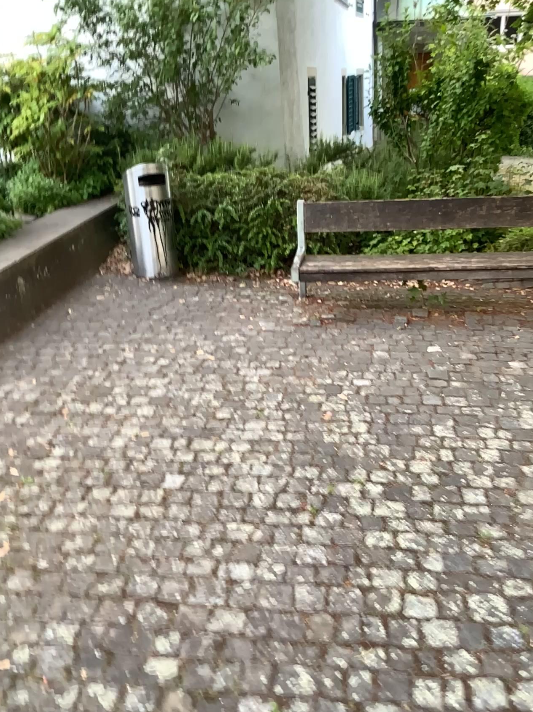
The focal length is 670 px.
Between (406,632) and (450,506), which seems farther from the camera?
(450,506)

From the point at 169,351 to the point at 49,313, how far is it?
124cm

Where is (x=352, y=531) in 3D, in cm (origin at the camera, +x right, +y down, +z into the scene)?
(31, 62, 237)

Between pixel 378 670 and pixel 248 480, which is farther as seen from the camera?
pixel 248 480

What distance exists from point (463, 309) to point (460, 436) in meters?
1.81

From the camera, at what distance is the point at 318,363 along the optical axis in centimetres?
384

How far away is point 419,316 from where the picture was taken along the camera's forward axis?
4.59 m

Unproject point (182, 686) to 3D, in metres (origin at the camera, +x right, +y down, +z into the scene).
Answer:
(-0.22, 0.87, 1.77)

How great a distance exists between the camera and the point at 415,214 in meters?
4.77

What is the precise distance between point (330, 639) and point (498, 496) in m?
0.98

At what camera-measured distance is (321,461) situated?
9.28 feet

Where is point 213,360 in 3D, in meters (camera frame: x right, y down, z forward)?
(-0.31, 0.03, 3.92)

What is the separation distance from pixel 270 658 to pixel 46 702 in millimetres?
591

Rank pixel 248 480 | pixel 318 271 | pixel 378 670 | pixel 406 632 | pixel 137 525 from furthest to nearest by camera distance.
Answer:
pixel 318 271
pixel 248 480
pixel 137 525
pixel 406 632
pixel 378 670

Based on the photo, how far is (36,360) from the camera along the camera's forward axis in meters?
4.01

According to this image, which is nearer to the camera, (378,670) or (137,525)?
(378,670)

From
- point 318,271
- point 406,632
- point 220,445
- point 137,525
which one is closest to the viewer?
point 406,632

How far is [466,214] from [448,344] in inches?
46.1

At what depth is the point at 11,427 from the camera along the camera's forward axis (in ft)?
10.6

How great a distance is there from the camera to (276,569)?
220 cm

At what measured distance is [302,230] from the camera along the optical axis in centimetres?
477

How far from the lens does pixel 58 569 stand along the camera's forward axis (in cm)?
223

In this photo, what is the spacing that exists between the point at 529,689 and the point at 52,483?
1.88 meters
